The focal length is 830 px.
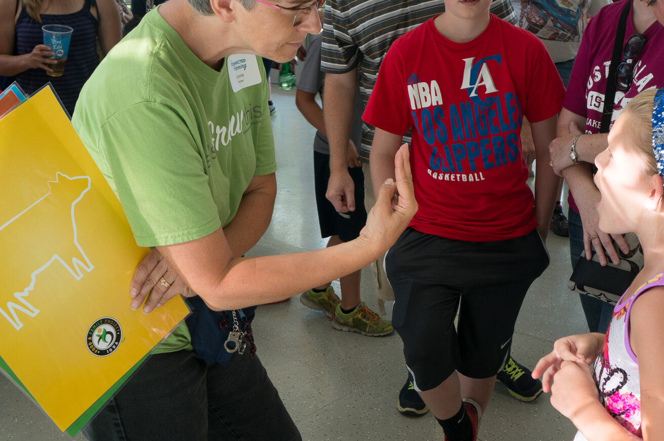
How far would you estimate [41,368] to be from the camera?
1.32 m

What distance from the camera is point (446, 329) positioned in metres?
2.30

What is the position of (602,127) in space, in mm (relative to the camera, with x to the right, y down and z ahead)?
(725, -249, 2177)

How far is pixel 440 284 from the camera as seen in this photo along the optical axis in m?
2.30

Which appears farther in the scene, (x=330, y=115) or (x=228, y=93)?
(x=330, y=115)

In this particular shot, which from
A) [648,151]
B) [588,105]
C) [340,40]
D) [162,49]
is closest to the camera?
[648,151]

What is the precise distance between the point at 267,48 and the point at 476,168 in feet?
3.24

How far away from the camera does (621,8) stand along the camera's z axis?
2192 millimetres

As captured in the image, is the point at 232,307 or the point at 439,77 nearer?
the point at 232,307

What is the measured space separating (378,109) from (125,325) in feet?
3.82

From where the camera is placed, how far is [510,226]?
232 cm

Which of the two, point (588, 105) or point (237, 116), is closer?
point (237, 116)

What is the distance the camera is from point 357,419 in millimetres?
2925

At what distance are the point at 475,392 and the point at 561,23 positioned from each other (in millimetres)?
2684

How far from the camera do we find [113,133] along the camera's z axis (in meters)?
1.33

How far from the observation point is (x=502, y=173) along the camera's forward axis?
2281 mm

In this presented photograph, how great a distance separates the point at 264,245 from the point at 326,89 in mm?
1735

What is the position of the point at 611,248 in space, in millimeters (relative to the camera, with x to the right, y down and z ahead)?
(660, 67, 1908)

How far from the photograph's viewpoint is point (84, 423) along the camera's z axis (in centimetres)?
139

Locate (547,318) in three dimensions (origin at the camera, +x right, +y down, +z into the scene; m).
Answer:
(0.98, 0.44, 3.66)

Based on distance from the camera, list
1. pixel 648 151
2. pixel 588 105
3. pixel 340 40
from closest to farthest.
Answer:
pixel 648 151 → pixel 588 105 → pixel 340 40

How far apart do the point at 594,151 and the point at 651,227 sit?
30.4 inches

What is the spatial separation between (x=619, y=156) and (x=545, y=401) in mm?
1944
